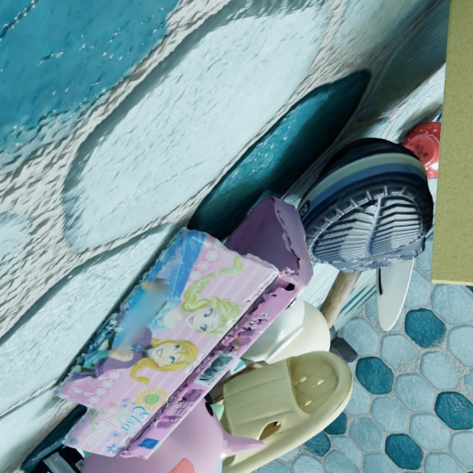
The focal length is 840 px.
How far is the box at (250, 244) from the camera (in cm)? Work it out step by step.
Endpoints: (292, 205), (72, 446)
True span ≈ 23.5 cm
Span in pixels = sqrt((292 - 72)^2 + (446 - 205)^2) = 326 px
Depth = focal length * true span / span in pixels = 840 * 23.5 / 326 = 60.6 cm
